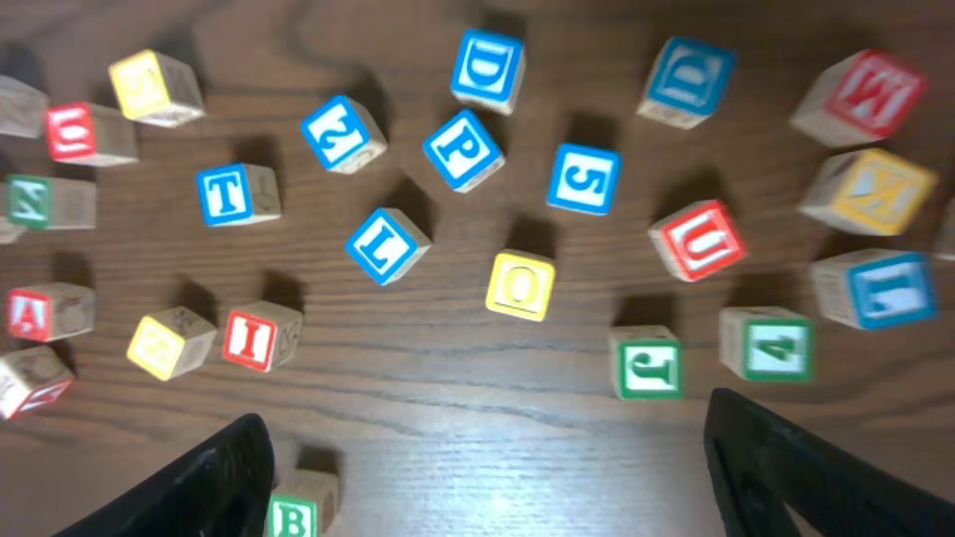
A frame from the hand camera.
Say the move that gets the fingers lined up with the blue-lettered cube at (466,155). (Unit: centimetres)
left: 0 cm; up: 2 cm
Would you say the red-lettered block at (697,243) is left or right of the gripper?
right
Relative to where the hand is now, is the green-marked cube at (645,345) left or right?
right
Where along the depth axis is the red-lettered block at (697,243), counting from the camera in centimetres?
23 cm
How far ahead of the fingertips, along the gripper's axis, is the blue-lettered cube at (466,155) in centimetres?
17 cm
